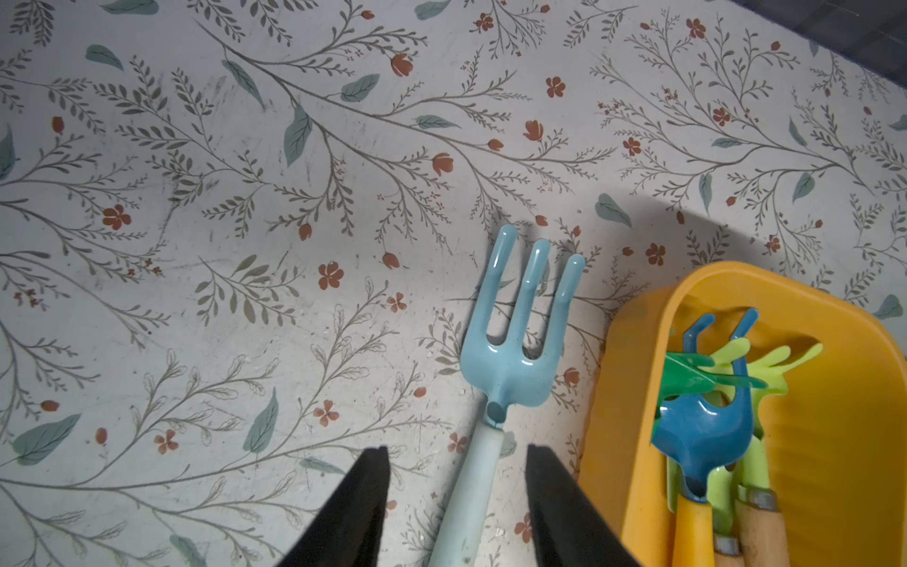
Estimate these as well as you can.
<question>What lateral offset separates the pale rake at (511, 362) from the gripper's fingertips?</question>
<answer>3.8 centimeters right.</answer>
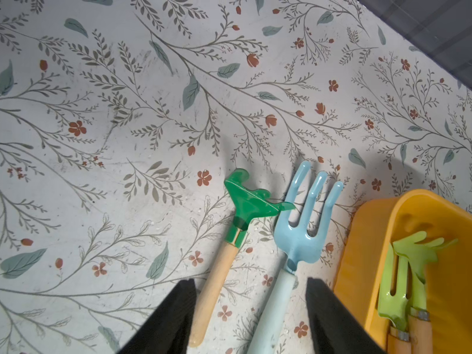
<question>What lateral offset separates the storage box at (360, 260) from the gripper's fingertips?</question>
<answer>12.3 centimeters right.</answer>
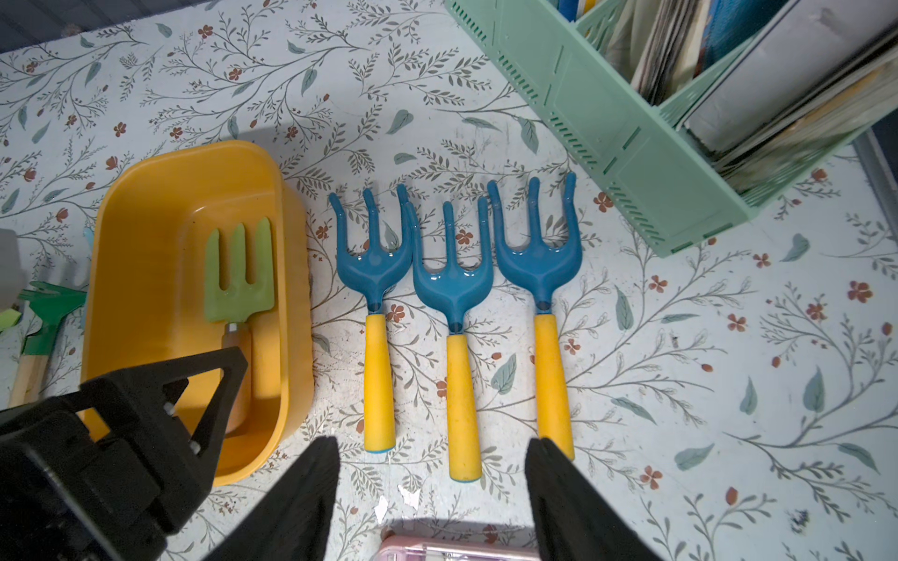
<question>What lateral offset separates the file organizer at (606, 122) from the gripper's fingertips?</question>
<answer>12.9 centimeters right.</answer>
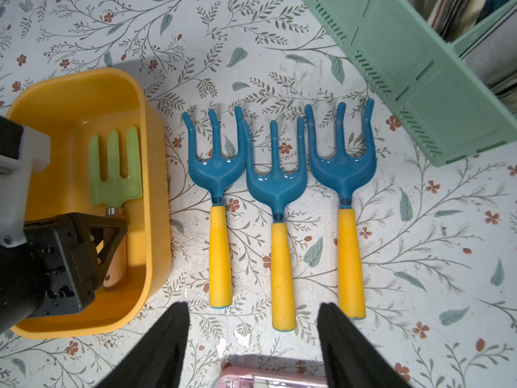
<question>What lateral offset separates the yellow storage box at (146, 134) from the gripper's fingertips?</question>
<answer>11.5 centimeters left.</answer>
